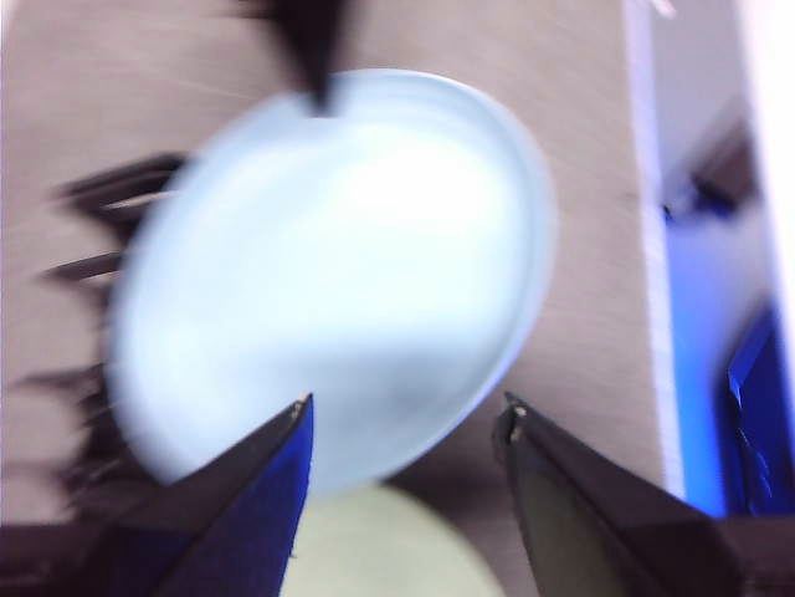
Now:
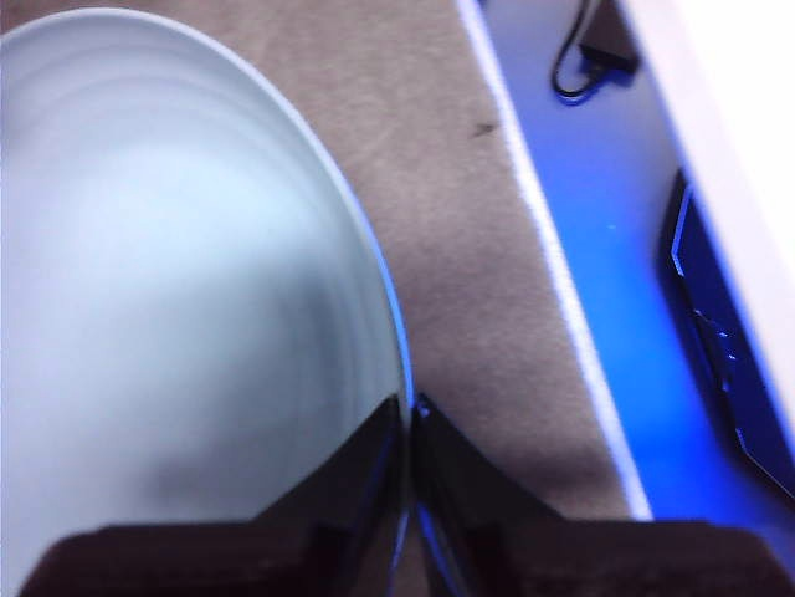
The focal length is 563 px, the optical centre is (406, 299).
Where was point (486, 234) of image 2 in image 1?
[612, 269]
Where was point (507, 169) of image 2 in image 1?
[639, 227]
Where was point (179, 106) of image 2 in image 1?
[443, 125]
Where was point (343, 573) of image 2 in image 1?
on the gripper
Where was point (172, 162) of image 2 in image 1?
[423, 159]
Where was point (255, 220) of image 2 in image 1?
[468, 209]
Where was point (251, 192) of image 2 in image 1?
[472, 190]
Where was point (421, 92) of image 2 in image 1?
[586, 161]
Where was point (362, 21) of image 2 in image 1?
[553, 103]
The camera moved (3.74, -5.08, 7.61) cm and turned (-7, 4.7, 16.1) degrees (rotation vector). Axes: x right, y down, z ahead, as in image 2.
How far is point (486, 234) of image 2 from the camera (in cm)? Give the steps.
Match in image 1: (612, 269)
Lens distortion: small
Without the rotation = (612, 269) rotated by (7, -4.7, -16.1) degrees = (539, 152)
Shift in y = 152 − 234 = -82 px
Pixels from centre = 152 − 299 = -147 px
Depth = (focal length × move down − pixels from centre × move ahead) ÷ shift = (563 × (-5.08) − (-147) × 7.61) ÷ (-82) = (-2860.04 − (-1118.67)) ÷ (-82) = -1741.37 ÷ (-82) = 21.2 cm
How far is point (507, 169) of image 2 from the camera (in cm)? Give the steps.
Match in image 1: (639, 227)
Lens distortion: small
Without the rotation = (639, 227) rotated by (7, -4.7, -16.1) degrees = (555, 103)
Shift in y = 103 − 169 = -66 px
Pixels from centre = 103 − 299 = -196 px
Depth = (focal length × move down − pixels from centre × move ahead) ÷ shift = (563 × (-5.08) − (-196) × 7.61) ÷ (-66) = (-2860.04 − (-1491.56)) ÷ (-66) = -1368.48 ÷ (-66) = 20.7 cm
